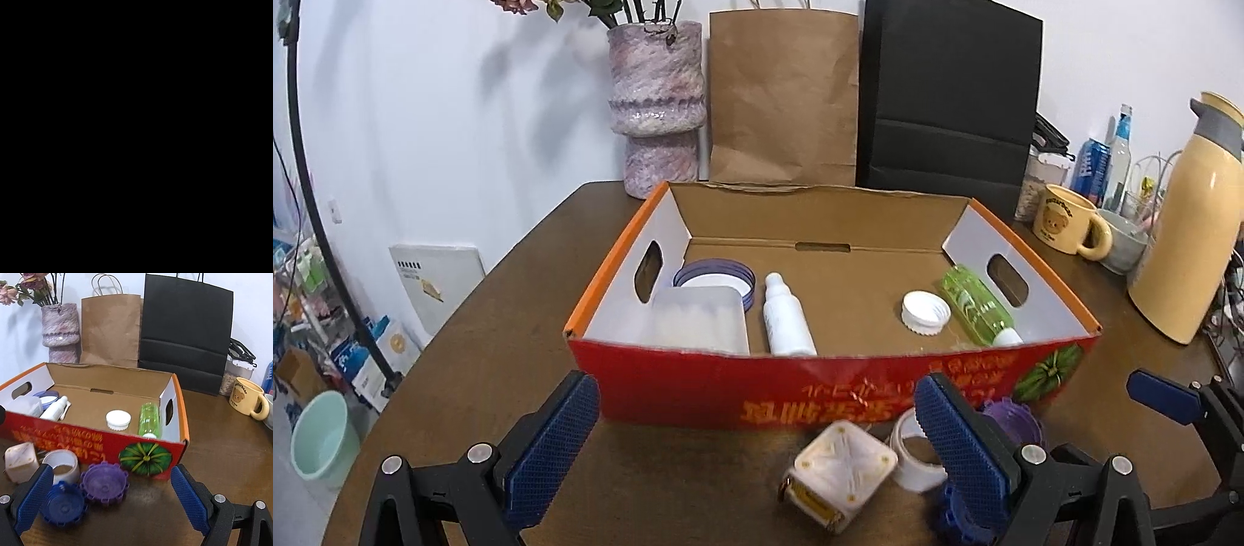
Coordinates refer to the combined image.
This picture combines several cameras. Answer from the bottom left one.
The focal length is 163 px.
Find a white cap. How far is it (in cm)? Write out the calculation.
Pixel: (118, 419)
Opposite edges: (106, 419), (130, 421)
Size in pixels = √((130 - 106)² + (421 - 419)²) = 24 px
Actual size ≈ 4.1 cm
Depth = focal length · actual size / size in pixels = 163 · 4.1 / 24 = 27.8 cm
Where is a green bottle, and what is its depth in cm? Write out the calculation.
Pixel: (149, 418)
Opposite edges: (139, 418), (159, 421)
Size in pixels = √((159 - 139)² + (421 - 418)²) = 20 px
Actual size ≈ 3.2 cm
Depth = focal length · actual size / size in pixels = 163 · 3.2 / 20 = 26.1 cm
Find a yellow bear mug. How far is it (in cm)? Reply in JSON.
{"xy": [246, 396], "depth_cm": 31.1}
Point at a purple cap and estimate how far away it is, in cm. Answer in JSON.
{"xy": [105, 486], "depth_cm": 16.7}
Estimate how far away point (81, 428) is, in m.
0.169
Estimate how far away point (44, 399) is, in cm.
33.0
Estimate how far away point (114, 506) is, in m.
0.164
